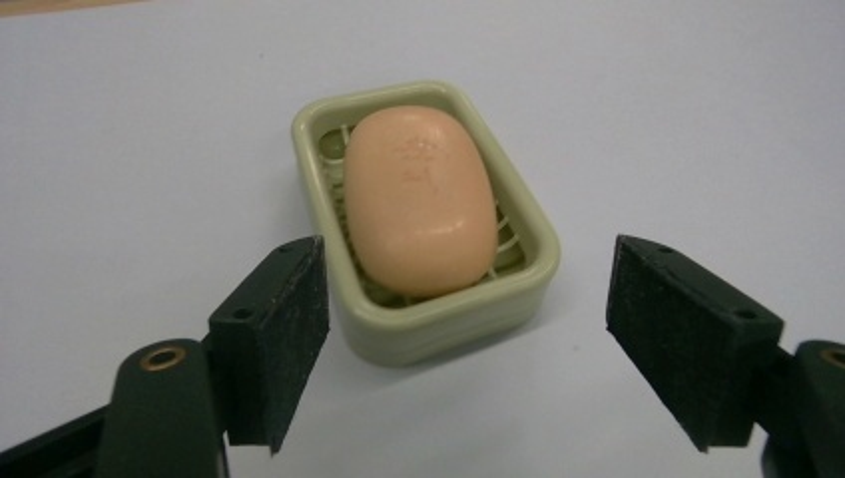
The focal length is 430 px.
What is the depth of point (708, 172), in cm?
23.2
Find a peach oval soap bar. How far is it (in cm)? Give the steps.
Location: (417, 194)
Edge pixels: (348, 212), (489, 189)
Size in the image = √((489 − 348)² + (212 − 189)²) = 143 px
True size ≈ 5.5 cm
Depth = focal length × true size ÷ size in the image = 430 × 5.5 ÷ 143 = 16.5 cm
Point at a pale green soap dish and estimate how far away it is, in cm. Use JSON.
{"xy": [399, 329], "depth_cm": 14.2}
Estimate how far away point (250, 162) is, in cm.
22.2
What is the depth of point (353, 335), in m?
0.156
